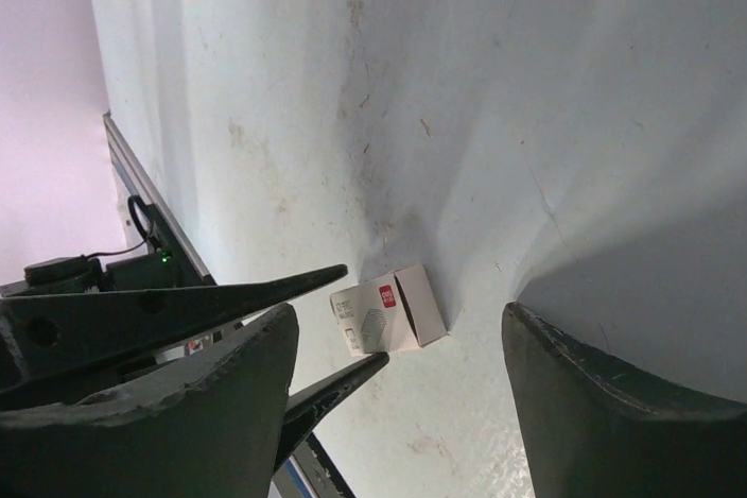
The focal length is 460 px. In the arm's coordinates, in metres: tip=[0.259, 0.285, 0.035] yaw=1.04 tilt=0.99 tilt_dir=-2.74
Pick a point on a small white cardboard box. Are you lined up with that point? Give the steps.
Small white cardboard box: pixel (385, 308)
Spot straight below the gripper: (460, 286)
Offset right in the image ≈ -0.024 m
Offset up in the image ≈ -0.013 m
Image right, in the arm's axes = (cos(yaw), sin(yaw)) = (cos(1.04), sin(1.04)) = (0.506, 0.862)
Image up, in the arm's axes = (-sin(yaw), cos(yaw)) = (-0.862, 0.506)
Move = offset right · image right + offset up · image up = -0.024 · (0.506, 0.862) + (-0.013) · (-0.862, 0.506) = (-0.001, -0.027) m
Target = tip + move = (0.259, 0.285) + (-0.001, -0.027) = (0.258, 0.258) m
Length of the move = √((-0.001)² + (-0.027)²) = 0.027 m
Lined up (within 0.02 m)? 0.027 ≥ 0.02, so no
